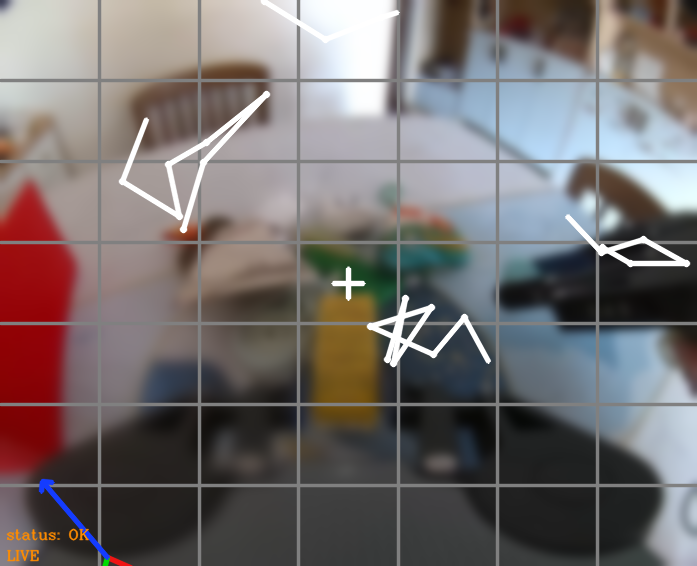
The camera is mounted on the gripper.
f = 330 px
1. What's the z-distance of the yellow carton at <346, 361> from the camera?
About 154 mm
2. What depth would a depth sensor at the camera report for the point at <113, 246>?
About 269 mm
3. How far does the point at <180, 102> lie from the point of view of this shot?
About 825 mm
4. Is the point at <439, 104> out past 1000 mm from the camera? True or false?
True
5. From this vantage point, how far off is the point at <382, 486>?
About 53 mm
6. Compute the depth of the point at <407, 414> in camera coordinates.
About 97 mm
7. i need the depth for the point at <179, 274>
About 249 mm
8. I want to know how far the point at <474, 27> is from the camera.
About 1681 mm
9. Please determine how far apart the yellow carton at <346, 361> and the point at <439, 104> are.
About 2883 mm
